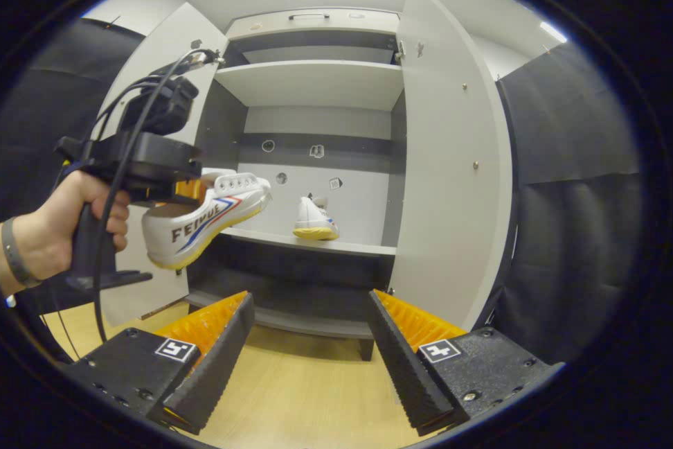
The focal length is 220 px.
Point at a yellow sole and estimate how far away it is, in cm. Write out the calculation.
Location: (315, 233)
Edges: (293, 233), (336, 233)
Apparent size = 336 - 293 = 43 px
True size ≈ 8.0 cm
Depth = focal length × true size / apparent size = 220 × 8.0 / 43 = 40.9 cm
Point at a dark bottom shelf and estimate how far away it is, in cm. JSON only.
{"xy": [293, 315], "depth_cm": 42.8}
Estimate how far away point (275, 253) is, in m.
0.654
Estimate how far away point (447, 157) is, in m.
0.210
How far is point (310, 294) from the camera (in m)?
0.535
